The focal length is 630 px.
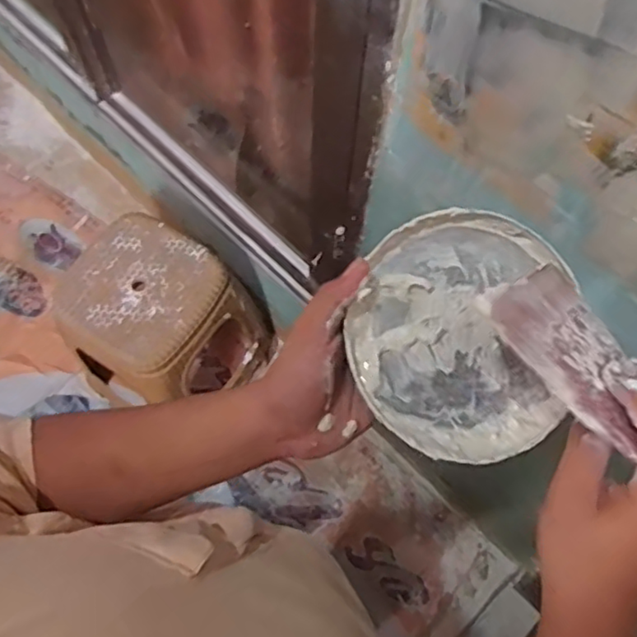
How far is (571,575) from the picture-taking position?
1.079 feet

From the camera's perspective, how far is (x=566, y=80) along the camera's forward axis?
44.4 centimetres

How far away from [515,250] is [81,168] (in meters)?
1.567

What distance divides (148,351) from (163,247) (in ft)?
0.666

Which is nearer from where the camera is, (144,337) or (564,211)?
(564,211)

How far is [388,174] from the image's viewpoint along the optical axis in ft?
2.252

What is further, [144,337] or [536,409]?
[144,337]

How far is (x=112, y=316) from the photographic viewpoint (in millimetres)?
1141

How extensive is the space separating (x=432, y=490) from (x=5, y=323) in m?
1.126

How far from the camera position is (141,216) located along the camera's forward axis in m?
1.238

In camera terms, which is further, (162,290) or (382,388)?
(162,290)

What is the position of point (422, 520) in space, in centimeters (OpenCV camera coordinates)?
(24.0, 46.6, 144.7)

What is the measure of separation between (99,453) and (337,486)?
3.602ft

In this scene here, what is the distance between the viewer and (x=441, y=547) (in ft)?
4.648

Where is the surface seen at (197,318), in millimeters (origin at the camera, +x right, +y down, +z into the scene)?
(-221, -1, 1149)

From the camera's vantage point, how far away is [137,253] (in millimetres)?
1189

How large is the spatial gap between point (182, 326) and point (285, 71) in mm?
558

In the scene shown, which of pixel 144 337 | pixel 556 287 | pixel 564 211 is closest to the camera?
pixel 556 287

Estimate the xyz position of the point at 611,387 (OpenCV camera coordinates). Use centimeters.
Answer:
(15.2, 3.6, 32.6)

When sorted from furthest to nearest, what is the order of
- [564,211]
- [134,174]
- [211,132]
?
[211,132]
[134,174]
[564,211]

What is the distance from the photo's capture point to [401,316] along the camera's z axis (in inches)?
15.51

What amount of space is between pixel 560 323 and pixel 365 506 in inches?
46.38

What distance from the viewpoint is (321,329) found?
14.26 inches
